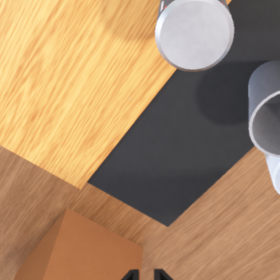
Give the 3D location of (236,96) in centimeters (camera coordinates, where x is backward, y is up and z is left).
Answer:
(-50.4, 5.4, -12.0)

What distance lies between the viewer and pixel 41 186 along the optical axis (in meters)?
1.706

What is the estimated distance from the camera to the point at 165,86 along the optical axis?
1.657ft

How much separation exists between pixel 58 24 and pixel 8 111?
0.467 ft

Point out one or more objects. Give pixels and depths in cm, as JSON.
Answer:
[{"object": "can", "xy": [194, 21], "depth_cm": 33.5}]

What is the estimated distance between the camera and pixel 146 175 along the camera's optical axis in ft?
1.915

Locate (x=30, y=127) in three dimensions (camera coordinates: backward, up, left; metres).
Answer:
(-0.551, 0.018, 0.150)

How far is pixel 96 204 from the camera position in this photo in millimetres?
1738

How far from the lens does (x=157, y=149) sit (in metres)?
0.558

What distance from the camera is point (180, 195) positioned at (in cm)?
59.9

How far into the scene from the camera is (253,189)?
1620mm

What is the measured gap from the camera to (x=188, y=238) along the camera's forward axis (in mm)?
1804
